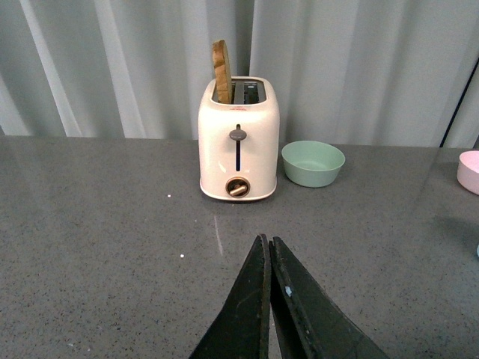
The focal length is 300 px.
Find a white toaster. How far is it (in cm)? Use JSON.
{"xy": [238, 132], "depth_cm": 41.0}
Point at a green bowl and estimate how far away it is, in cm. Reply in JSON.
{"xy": [313, 162], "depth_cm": 62.8}
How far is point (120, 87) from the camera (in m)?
0.66
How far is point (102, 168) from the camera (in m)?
0.62
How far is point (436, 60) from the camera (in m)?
0.60
